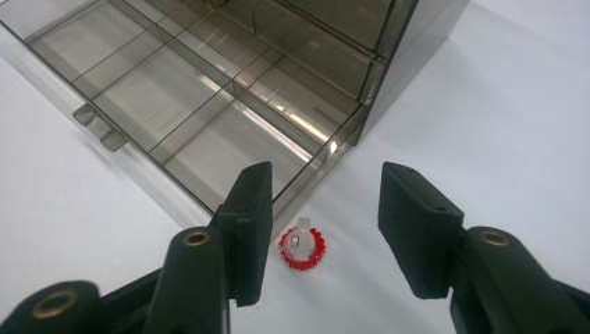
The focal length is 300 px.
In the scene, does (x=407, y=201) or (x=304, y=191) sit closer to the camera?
(x=407, y=201)

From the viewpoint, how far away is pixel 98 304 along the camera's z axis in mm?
51

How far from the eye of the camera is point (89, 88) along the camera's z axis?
0.657 ft

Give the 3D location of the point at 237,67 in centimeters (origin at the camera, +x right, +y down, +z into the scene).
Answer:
(-4.0, -6.9, 21.1)

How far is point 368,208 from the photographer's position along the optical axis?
17.3 centimetres

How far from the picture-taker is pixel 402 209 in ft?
0.27

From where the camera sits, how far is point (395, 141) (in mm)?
192

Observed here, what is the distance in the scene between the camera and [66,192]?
17.0 cm

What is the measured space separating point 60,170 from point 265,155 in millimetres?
119

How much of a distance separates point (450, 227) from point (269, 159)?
0.413 feet

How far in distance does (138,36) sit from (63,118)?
7.9 cm

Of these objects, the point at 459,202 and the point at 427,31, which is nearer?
the point at 427,31

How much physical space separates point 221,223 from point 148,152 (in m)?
0.14

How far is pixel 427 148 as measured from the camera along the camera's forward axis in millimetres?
191

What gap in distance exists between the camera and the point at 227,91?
20.3 centimetres

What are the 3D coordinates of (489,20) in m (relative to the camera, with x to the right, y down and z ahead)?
(0.158, -0.119, 0.244)

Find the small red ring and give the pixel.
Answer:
(302,248)

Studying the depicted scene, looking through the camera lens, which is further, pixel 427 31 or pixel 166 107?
pixel 166 107
